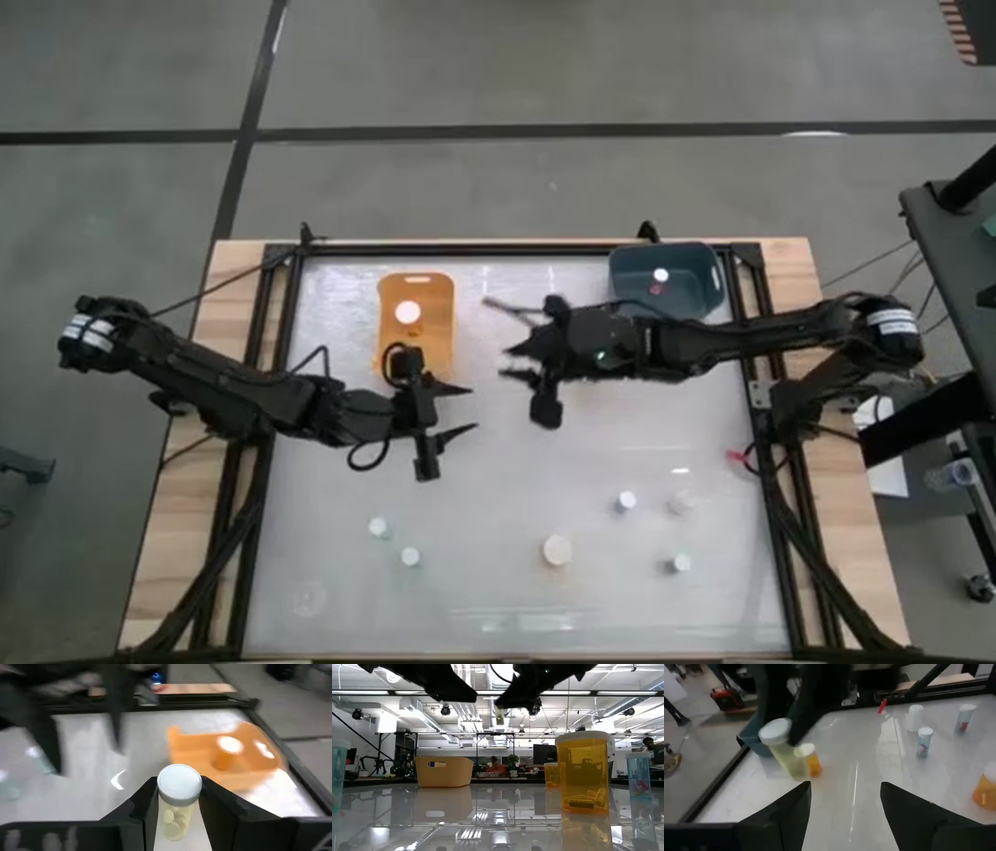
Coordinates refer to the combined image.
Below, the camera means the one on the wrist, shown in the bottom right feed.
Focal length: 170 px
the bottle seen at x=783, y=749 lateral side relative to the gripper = left
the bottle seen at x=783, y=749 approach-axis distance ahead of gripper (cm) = 4.0
